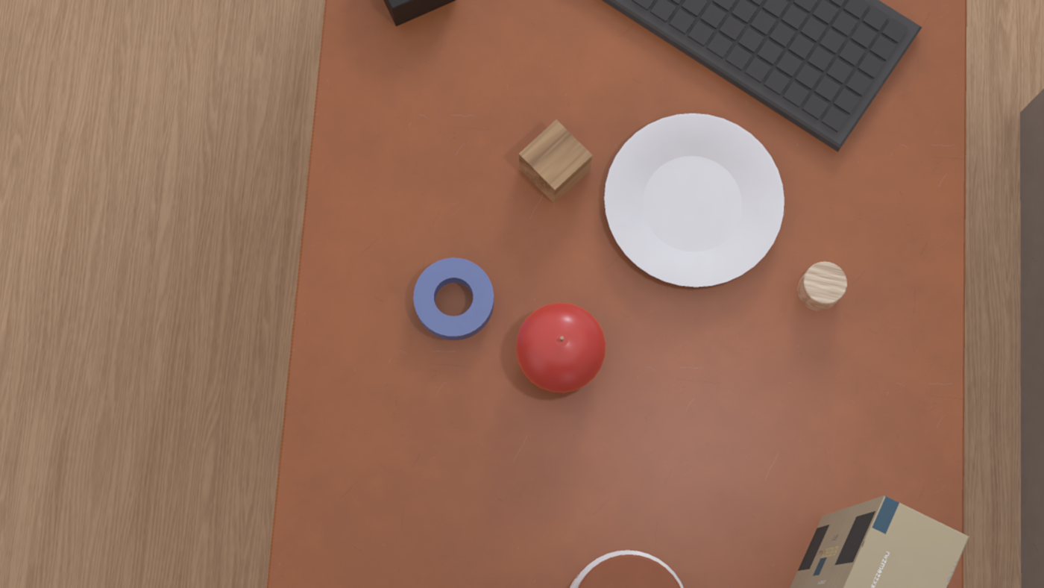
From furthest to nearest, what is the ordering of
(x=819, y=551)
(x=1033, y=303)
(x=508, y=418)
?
1. (x=1033, y=303)
2. (x=508, y=418)
3. (x=819, y=551)

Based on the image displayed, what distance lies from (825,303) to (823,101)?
0.175m

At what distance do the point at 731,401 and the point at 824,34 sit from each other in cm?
32.2

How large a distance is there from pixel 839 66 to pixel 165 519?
103.7 cm

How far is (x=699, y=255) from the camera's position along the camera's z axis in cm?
123.7

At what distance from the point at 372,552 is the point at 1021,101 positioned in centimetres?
118.0

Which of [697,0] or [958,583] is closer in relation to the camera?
[958,583]

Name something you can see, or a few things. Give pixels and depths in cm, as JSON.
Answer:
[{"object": "plate", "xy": [694, 200], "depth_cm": 124.9}]

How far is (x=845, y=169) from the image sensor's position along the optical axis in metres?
1.258

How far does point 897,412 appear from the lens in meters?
1.216

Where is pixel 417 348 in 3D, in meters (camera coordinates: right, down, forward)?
(-0.085, 0.044, 1.228)

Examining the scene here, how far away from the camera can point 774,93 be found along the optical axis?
1.258 metres

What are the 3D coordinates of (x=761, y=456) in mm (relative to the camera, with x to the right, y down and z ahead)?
(192, 130, 1209)

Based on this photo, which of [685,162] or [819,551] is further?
[685,162]

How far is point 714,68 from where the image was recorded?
1266mm

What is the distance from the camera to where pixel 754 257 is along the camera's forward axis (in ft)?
4.020

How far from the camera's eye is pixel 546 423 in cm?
121.5

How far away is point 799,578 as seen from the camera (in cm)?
116.5
